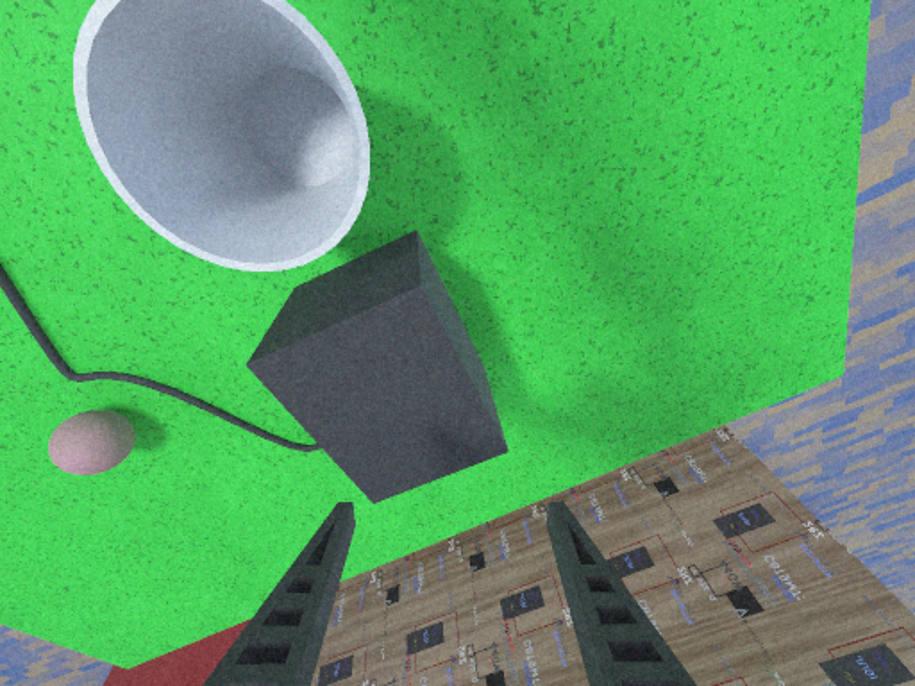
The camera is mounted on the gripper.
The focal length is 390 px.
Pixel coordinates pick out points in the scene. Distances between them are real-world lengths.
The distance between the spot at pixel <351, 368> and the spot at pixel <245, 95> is 13.3cm.
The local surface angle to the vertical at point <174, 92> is 8°.
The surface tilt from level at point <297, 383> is 0°.
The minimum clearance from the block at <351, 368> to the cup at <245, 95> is 2.7cm.
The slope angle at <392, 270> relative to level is 90°.
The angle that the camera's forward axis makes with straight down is 32°.
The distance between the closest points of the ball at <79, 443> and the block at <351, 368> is 14.0cm.
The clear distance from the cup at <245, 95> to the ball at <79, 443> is 17.8cm.
